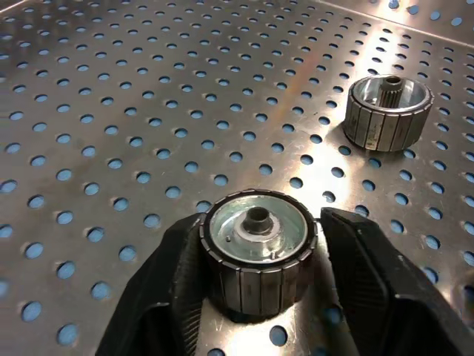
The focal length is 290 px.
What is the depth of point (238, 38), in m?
0.211
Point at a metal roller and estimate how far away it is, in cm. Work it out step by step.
Position in the image: (389, 107)
Edges: (348, 105), (425, 121)
Apparent size = sqrt((425 - 348)^2 + (121 - 105)^2) = 79 px
Actual size ≈ 3.6 cm
Distance from the camera = focal length * actual size / apparent size = 290 * 3.6 / 79 = 13.2 cm
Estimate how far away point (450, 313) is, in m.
0.059
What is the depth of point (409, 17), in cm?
23.3
